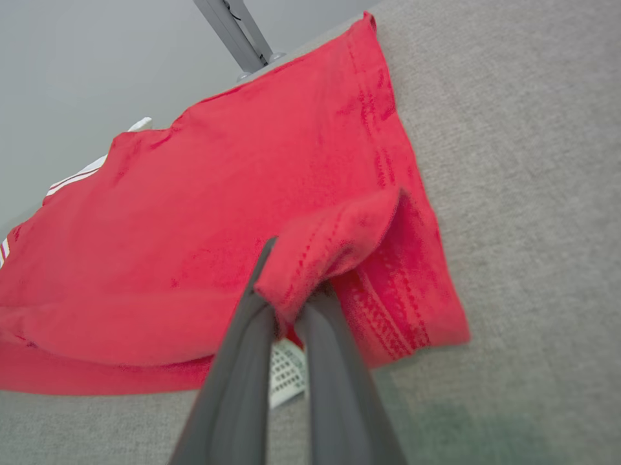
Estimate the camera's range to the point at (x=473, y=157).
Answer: 137 millimetres
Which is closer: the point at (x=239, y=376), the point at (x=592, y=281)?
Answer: the point at (x=239, y=376)
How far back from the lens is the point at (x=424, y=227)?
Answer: 123 millimetres
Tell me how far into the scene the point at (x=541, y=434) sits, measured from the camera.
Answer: 88 millimetres
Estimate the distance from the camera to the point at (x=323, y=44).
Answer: 240 millimetres
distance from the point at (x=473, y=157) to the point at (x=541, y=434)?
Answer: 101 millimetres
